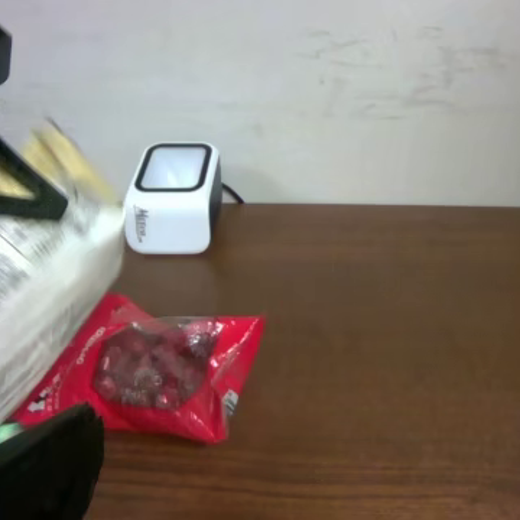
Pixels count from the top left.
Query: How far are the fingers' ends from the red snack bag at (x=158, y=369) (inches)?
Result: It measures 8.8 in.
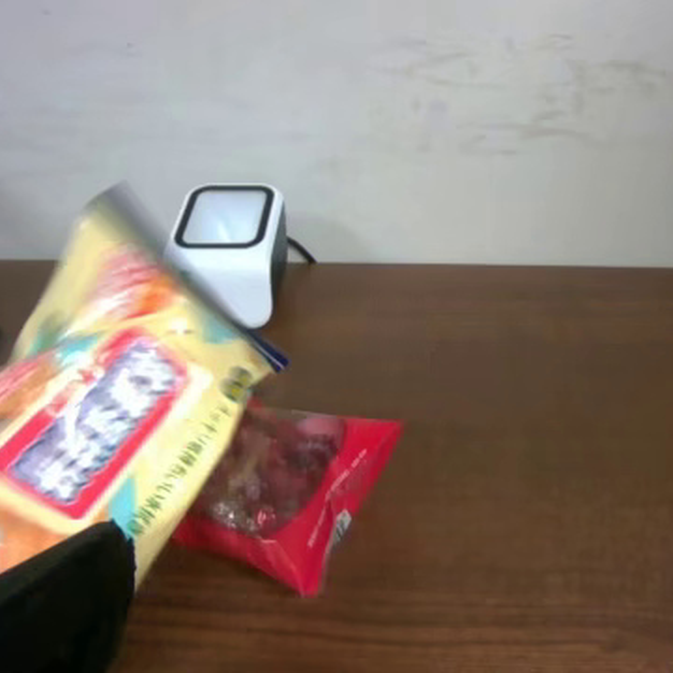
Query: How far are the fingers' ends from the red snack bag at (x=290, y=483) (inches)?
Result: It measures 8.4 in.
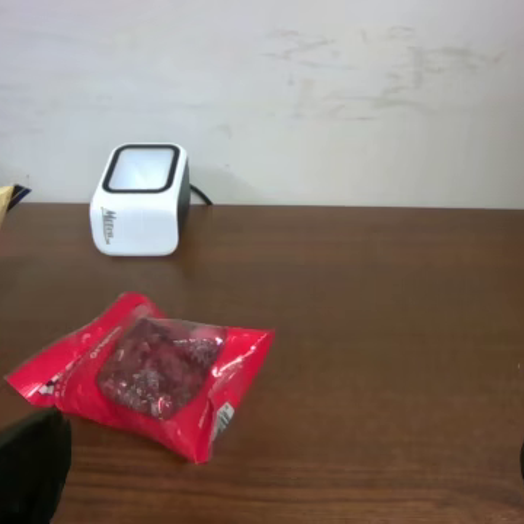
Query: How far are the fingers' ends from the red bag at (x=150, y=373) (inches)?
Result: It measures 8.6 in.
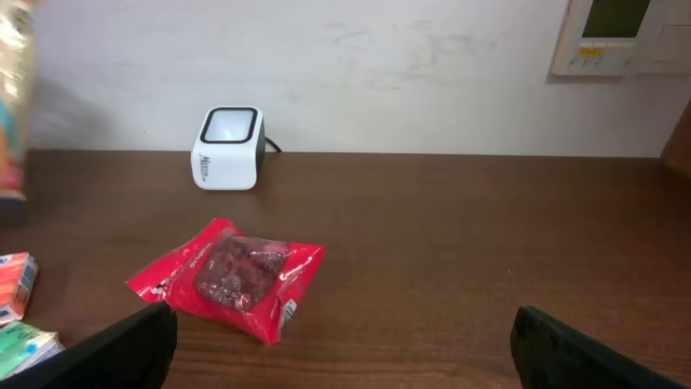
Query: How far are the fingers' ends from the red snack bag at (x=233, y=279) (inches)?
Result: It measures 8.6 in.
